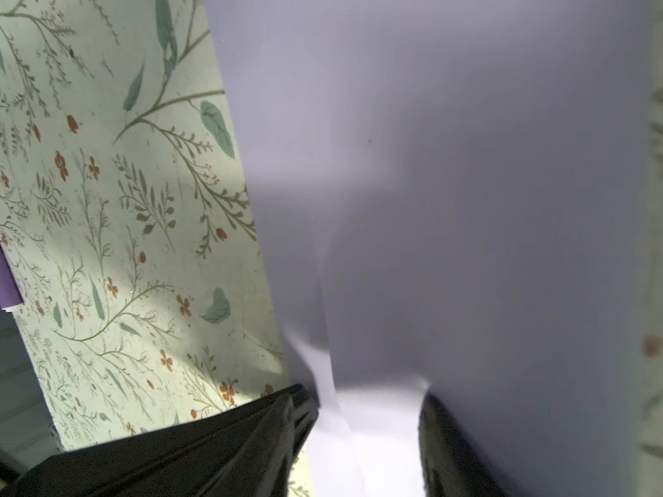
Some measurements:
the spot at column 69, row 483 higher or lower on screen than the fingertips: lower
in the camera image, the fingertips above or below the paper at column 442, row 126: below
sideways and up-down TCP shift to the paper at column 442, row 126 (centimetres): right by 2.0, up by 8.1
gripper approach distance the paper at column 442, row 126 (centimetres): 1.4
